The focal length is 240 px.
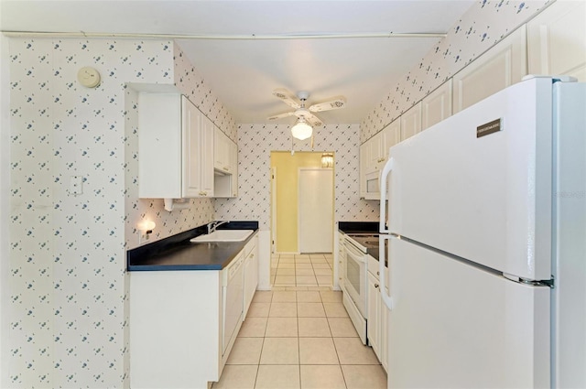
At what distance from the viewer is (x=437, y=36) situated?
1.54m

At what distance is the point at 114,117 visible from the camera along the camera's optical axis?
162 cm

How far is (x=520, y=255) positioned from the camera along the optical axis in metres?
0.54

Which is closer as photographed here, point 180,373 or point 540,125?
point 540,125

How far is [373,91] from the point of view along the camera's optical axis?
2479 mm

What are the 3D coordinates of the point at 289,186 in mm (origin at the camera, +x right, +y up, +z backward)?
(-74, 191, -5652)

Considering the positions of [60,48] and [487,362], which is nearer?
[487,362]

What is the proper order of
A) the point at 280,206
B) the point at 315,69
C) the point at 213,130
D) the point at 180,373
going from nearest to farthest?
the point at 180,373, the point at 315,69, the point at 213,130, the point at 280,206

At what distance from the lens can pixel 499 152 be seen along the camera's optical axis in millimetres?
580

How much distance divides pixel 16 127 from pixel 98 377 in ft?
5.59

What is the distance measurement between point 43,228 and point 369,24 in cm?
244

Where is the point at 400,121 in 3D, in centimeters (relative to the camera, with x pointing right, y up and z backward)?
(95, 65, -216)

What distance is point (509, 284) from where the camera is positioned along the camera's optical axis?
562mm

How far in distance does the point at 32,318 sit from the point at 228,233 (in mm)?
1861

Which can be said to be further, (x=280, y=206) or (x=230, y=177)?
(x=280, y=206)

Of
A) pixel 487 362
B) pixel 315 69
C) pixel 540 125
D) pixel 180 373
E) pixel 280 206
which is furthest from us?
pixel 280 206

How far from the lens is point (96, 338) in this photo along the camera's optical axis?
159 cm

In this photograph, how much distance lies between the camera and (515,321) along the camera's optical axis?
55 cm

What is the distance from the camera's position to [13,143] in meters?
1.58

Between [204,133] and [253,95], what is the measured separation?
2.38 feet

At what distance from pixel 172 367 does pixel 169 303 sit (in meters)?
0.44

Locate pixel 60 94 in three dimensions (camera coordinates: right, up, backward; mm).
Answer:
(-1519, 653, -1598)

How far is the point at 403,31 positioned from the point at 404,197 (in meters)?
1.19
